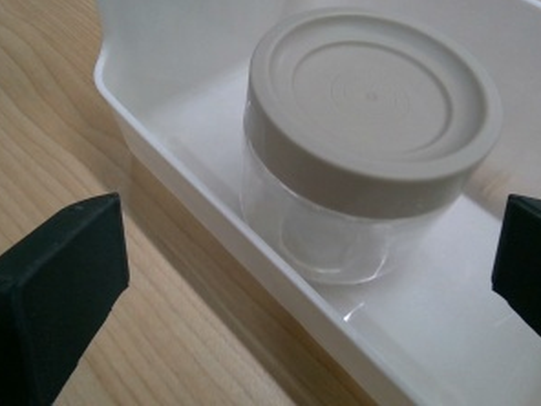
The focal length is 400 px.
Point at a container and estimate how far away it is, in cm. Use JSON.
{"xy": [371, 112], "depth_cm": 12.3}
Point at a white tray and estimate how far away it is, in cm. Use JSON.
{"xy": [426, 337], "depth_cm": 16.8}
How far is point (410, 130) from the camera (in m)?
0.119
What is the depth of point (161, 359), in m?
0.155
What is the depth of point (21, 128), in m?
0.216
